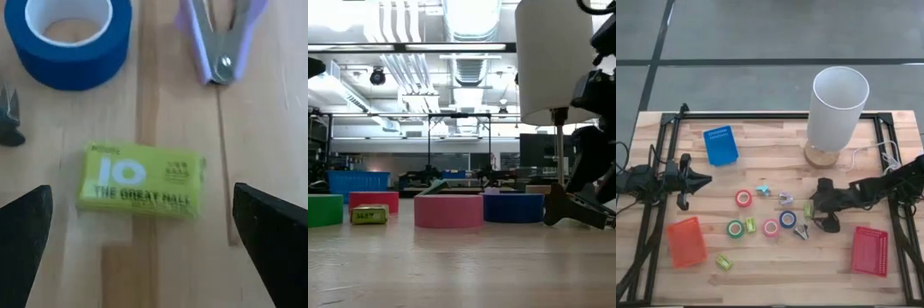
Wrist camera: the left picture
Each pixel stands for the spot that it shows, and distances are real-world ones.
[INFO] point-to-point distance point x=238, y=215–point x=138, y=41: 11 cm
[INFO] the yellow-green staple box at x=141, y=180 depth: 12 cm
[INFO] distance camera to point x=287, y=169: 15 cm
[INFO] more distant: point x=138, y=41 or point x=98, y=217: point x=138, y=41
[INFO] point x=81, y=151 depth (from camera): 13 cm
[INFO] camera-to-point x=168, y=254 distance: 12 cm
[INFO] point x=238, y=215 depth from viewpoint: 11 cm
